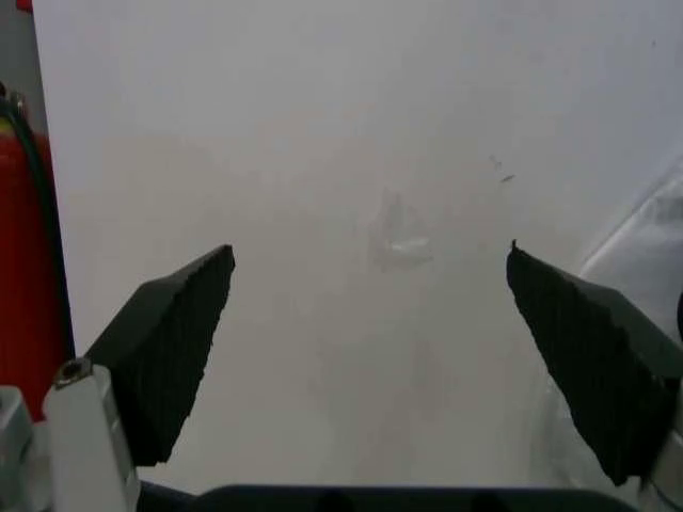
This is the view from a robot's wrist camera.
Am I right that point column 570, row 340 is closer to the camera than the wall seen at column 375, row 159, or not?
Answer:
yes
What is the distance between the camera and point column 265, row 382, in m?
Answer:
Approximately 0.456 m.
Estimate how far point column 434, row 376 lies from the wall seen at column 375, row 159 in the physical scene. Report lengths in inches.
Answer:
That's roughly 8.2 in.
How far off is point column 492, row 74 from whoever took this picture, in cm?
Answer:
It's 34.8 cm away.
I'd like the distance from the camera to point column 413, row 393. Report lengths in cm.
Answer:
It's about 43.2 cm away.
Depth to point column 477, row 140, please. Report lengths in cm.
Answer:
It's about 36.3 cm away.
